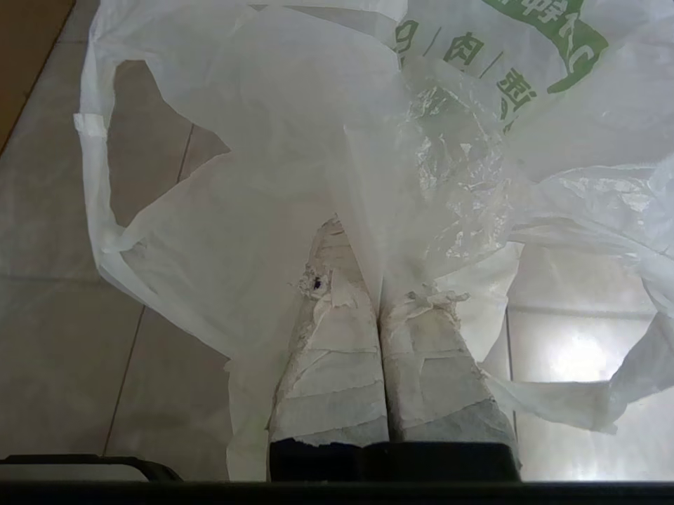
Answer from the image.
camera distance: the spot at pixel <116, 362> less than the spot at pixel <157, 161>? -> Yes.
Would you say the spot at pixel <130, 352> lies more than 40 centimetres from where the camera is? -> Yes.
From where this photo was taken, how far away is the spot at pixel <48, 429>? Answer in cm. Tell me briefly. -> The camera is 68.2 centimetres from the spot at pixel <48, 429>.
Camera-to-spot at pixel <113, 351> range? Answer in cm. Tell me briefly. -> It's roughly 73.2 centimetres from the lens.
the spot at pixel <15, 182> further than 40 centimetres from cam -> Yes.
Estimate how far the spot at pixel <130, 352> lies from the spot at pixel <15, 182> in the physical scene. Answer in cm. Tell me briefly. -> Approximately 46.8 centimetres.
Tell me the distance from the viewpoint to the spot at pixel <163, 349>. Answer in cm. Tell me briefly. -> 73.2 centimetres.
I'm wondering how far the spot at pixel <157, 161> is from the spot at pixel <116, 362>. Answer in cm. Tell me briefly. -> Straight line: 40.7 centimetres.
